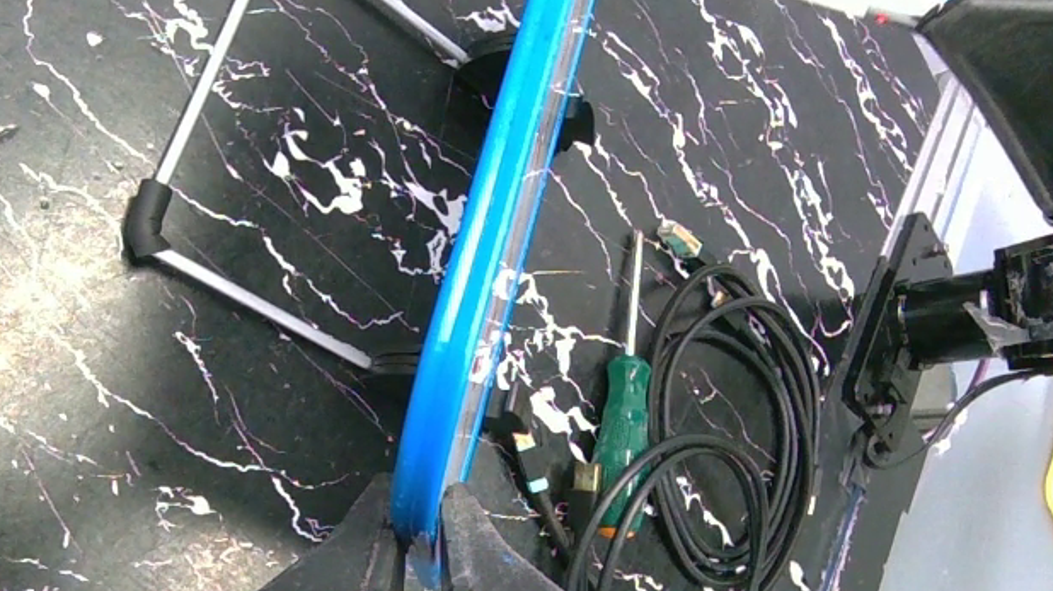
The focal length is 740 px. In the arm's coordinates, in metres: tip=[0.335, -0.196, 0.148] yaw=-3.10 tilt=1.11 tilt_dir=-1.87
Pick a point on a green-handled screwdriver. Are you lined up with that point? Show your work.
Green-handled screwdriver: pixel (622, 441)
Going straight down, the gripper lands at: (212, 491)
Error right in the picture ≈ 0.188 m
Error up in the picture ≈ 0.024 m
Picture right, in the arm's axes = (cos(yaw), sin(yaw)) = (cos(-3.10), sin(-3.10)) = (-0.999, -0.042)
Picture up, in the arm's axes = (-sin(yaw), cos(yaw)) = (0.042, -0.999)
Move = error right × picture right + error up × picture up = 0.188 × (-0.999, -0.042) + 0.024 × (0.042, -0.999) = (-0.187, -0.032) m
Goal = tip + move = (0.335, -0.196) + (-0.187, -0.032) = (0.148, -0.228) m
Length of the move = √((-0.187)² + (-0.032)²) = 0.190 m
Lined up (within 0.02 m)? 0.190 ≥ 0.02, so no
